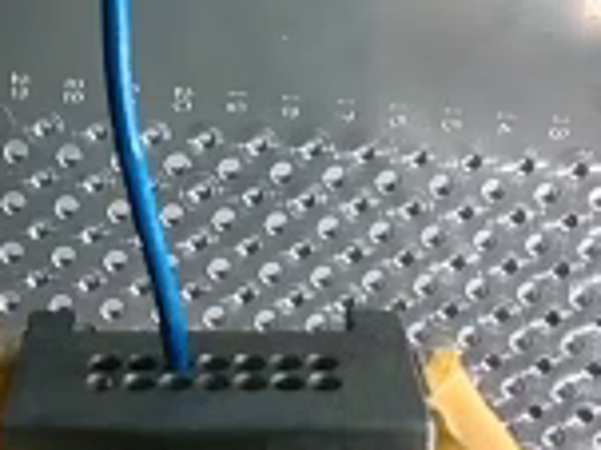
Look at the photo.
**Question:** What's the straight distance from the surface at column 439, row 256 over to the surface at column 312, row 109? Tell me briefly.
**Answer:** Straight-line distance, the surface at column 439, row 256 to the surface at column 312, row 109: 3.0 inches.

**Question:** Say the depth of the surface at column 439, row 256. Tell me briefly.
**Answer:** The camera is separated from the surface at column 439, row 256 by 18.3 inches.

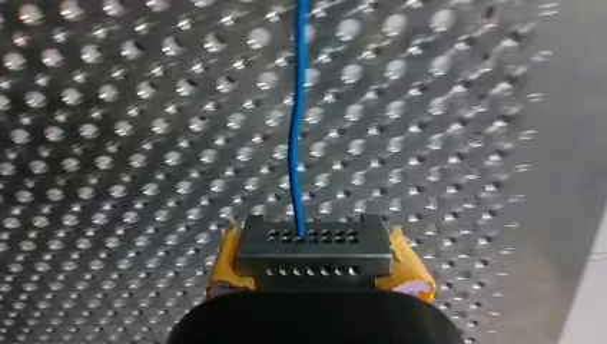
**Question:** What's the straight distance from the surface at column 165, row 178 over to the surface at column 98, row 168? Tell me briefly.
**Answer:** Straight-line distance, the surface at column 165, row 178 to the surface at column 98, row 168: 1.5 inches.

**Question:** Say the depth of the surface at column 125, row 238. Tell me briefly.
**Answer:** The camera is separated from the surface at column 125, row 238 by 10.8 inches.

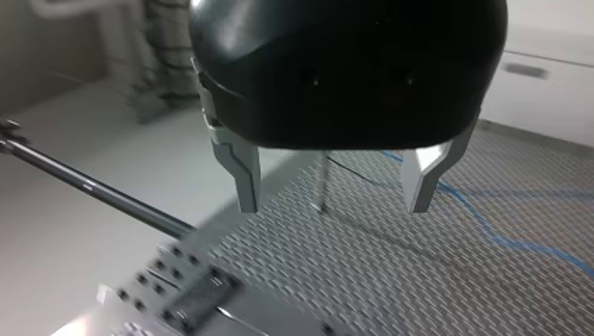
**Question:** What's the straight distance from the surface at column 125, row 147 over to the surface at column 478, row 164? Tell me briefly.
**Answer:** Straight-line distance, the surface at column 125, row 147 to the surface at column 478, row 164: 69.7 inches.

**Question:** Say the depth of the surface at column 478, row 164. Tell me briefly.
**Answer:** The camera is separated from the surface at column 478, row 164 by 31.7 inches.

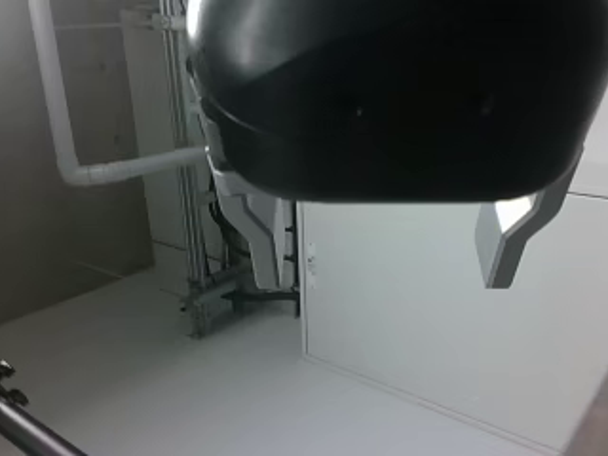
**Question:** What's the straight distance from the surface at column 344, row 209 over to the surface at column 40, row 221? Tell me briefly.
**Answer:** Straight-line distance, the surface at column 344, row 209 to the surface at column 40, row 221: 51.7 inches.

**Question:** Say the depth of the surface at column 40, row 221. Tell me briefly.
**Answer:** The camera is separated from the surface at column 40, row 221 by 91.3 inches.

